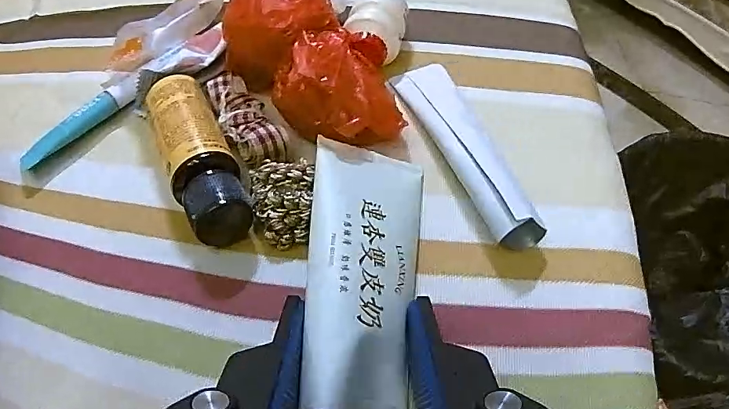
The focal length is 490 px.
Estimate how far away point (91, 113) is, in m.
0.181
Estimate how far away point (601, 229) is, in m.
0.145
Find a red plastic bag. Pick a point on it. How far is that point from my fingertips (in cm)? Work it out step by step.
Where the fingertips would meet: at (364, 327), depth ≈ 12.9 cm
Red plastic bag: at (329, 92), depth ≈ 15.3 cm
Forward = object depth - fingertip depth = 15.3 - 12.9 = 2.4 cm
Right of the fingertips ≈ -1.1 cm
Down from the fingertips ≈ -6.9 cm
Straight-line distance = sqrt(forward^2 + right^2 + down^2) = sqrt(2.4^2 + (-1.1)^2 + (-6.9)^2) = 7.4 cm
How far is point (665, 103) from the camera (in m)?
1.150
